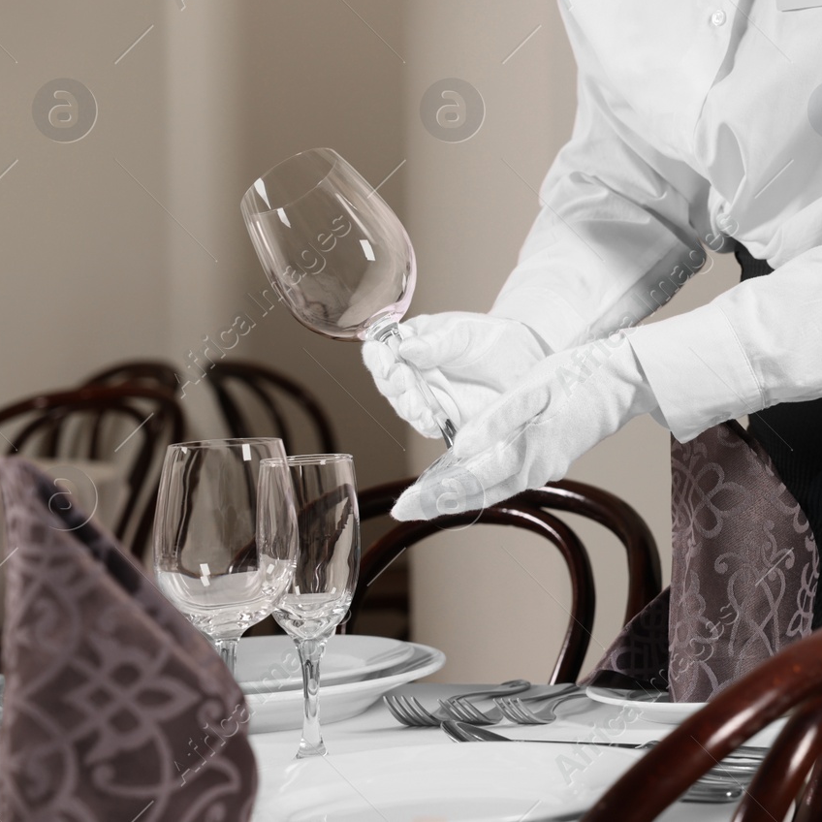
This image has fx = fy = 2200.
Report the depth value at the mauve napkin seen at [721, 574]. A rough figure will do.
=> about 139 centimeters
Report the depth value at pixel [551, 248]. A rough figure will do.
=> about 166 centimeters
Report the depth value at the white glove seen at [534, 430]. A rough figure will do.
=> about 132 centimeters
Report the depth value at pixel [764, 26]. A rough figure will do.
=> about 155 centimeters
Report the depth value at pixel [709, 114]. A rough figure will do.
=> about 155 centimeters
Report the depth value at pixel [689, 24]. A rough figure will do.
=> about 158 centimeters
